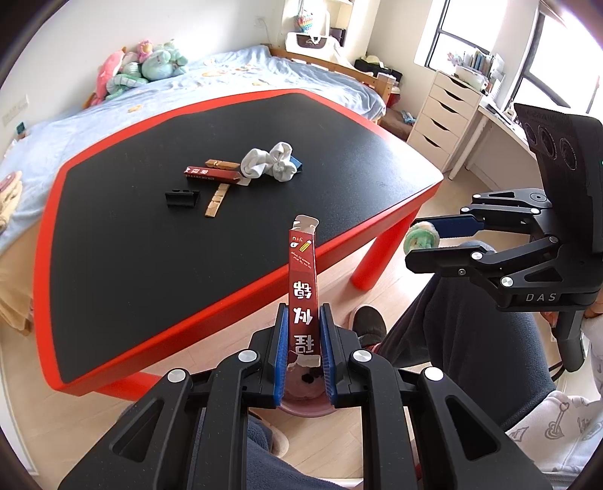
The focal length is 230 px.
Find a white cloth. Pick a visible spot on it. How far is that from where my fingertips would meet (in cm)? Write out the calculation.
Where the fingertips would meet: at (304, 315), depth ~ 13.1 cm
White cloth: at (258, 162), depth ~ 27.2 cm
Ahead = object depth - fingertip depth = 27.2 - 13.1 = 14.1 cm
Right of the fingertips ~ -5.8 cm
Down from the fingertips ~ -15.2 cm
Total distance = sqrt(ahead**2 + right**2 + down**2) = sqrt(14.1**2 + (-5.8)**2 + (-15.2)**2) = 21.5 cm
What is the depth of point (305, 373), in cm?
56.5
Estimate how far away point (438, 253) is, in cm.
12.8
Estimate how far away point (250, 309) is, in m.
0.225
